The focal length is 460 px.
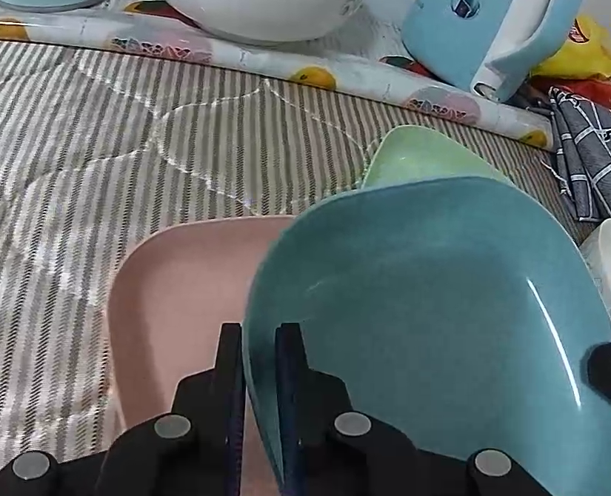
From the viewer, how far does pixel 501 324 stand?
16.6 cm

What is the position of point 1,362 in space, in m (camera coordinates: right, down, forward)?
(-0.137, 0.055, 0.170)

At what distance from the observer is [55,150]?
0.239 meters

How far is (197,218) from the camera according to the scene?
0.252 m

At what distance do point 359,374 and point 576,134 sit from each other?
1.256ft

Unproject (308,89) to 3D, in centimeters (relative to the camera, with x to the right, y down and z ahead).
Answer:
(0.4, -12.7, 35.0)

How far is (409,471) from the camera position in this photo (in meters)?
0.068

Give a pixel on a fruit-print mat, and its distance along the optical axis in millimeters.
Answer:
(192,48), 306 millimeters

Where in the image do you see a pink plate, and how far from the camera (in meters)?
(184, 300), 0.216 meters

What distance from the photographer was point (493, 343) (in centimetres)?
16.2

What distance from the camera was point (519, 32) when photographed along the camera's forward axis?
34.8 centimetres

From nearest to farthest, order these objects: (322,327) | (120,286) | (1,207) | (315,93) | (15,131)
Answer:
1. (322,327)
2. (120,286)
3. (1,207)
4. (15,131)
5. (315,93)

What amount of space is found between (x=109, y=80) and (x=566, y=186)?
1.405 feet

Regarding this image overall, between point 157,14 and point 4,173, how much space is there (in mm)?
207

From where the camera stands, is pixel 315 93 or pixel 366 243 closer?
pixel 366 243

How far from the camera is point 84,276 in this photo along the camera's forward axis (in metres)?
0.209

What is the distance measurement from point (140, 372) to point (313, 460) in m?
0.137

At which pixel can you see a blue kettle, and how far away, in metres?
[495,4], 0.353 metres

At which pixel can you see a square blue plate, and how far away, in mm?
(429, 314), 161 mm

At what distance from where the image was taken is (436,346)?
15.7 centimetres

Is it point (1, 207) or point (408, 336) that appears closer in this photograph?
point (408, 336)
